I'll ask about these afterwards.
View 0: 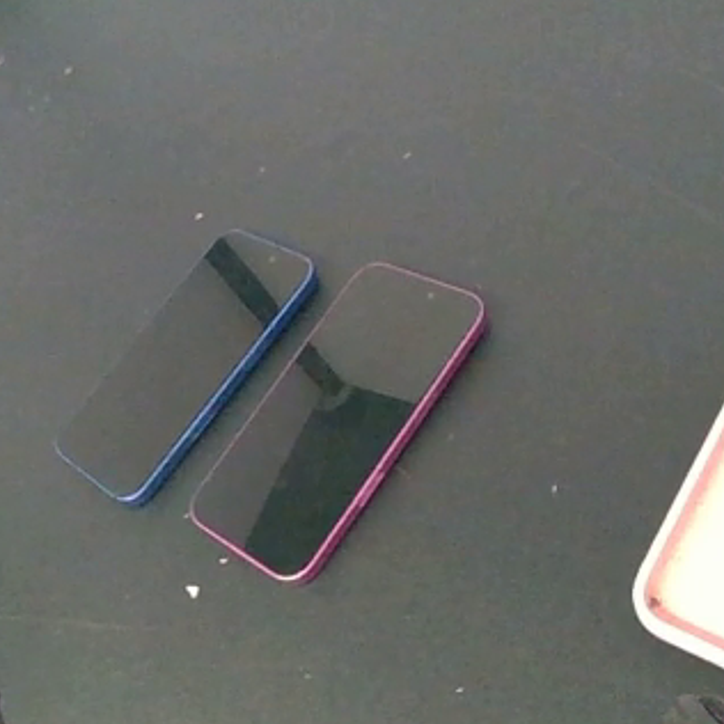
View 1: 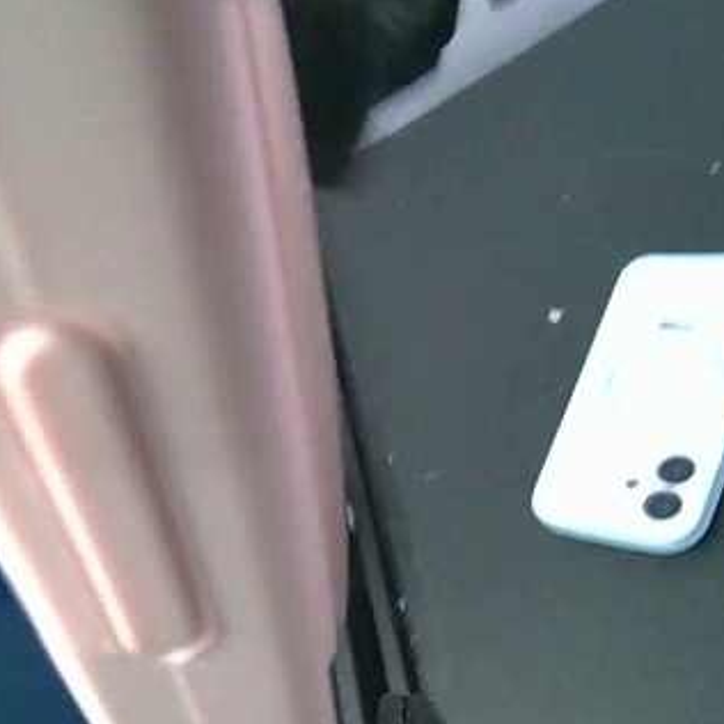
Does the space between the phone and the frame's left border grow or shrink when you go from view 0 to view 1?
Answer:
grow
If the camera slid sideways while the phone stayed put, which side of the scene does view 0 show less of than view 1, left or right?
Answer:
left
